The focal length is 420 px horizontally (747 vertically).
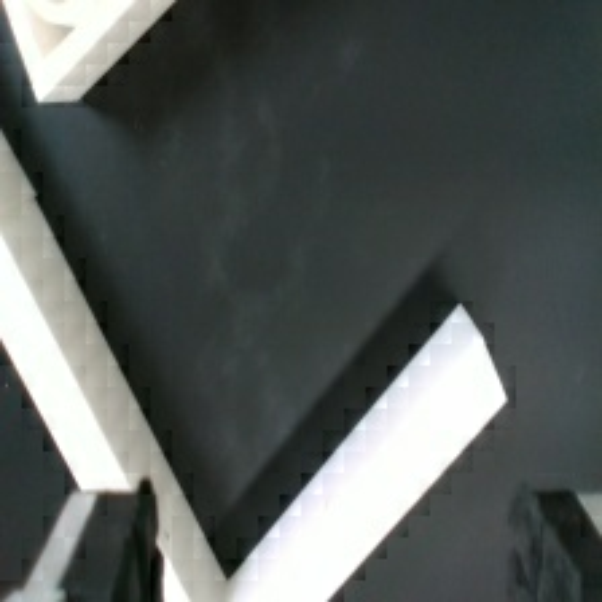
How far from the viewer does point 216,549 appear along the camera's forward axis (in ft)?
0.73

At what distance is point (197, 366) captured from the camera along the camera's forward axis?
208 mm

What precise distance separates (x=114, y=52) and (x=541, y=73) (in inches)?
7.30

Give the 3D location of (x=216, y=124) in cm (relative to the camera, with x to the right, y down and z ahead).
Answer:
(-4.0, -4.3, 19.1)

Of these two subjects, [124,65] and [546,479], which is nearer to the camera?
[124,65]

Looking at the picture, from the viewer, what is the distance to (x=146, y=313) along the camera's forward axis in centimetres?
20.5

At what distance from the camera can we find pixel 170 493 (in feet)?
0.70

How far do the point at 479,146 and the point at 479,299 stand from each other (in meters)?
0.04

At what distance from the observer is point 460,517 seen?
0.23 m

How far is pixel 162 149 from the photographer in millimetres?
193

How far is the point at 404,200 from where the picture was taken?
19.4 cm

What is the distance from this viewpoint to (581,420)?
0.704ft

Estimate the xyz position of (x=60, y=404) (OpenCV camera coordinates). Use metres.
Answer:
(-0.113, 0.028, 0.196)

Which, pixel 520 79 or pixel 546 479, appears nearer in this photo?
pixel 520 79

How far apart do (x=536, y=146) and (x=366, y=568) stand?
0.14 meters

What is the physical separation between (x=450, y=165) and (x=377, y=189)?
0.03 metres

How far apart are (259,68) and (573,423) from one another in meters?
0.18

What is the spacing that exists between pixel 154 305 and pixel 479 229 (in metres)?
0.15

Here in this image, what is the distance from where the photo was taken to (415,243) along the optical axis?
0.20 metres

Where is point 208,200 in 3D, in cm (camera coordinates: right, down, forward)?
(-4.5, -2.5, 19.6)
